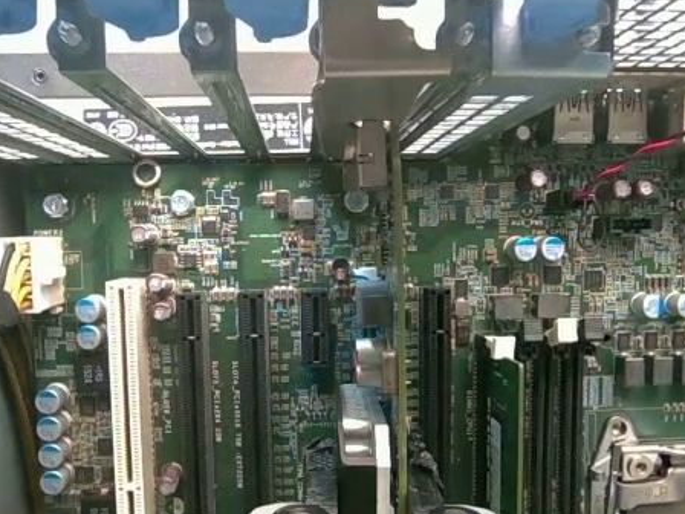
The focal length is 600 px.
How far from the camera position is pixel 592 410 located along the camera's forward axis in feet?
0.70

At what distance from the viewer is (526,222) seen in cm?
20.9

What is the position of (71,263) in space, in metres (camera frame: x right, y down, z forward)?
(-0.091, 0.002, 0.199)

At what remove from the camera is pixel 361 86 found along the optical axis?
10.5 cm

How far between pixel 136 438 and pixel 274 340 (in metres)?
0.06

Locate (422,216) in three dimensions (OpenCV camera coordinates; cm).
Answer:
(2.7, -1.4, 20.7)

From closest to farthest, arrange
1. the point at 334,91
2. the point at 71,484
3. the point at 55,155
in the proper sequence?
the point at 334,91 → the point at 55,155 → the point at 71,484

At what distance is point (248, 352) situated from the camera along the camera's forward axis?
0.20 m

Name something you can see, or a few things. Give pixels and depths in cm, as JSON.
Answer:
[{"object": "motherboard", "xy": [581, 292], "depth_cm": 21.1}, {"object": "gpu", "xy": [366, 499], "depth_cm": 11.8}]

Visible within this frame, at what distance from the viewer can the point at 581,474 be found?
0.691 feet

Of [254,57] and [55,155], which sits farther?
[254,57]

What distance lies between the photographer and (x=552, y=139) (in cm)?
19.5

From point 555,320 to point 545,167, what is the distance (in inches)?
2.07

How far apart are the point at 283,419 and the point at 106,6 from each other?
15.3cm

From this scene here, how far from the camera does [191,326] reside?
19.9 cm

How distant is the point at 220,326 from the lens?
20.3 centimetres

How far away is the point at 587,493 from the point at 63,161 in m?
0.21

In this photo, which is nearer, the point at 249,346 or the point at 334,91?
the point at 334,91
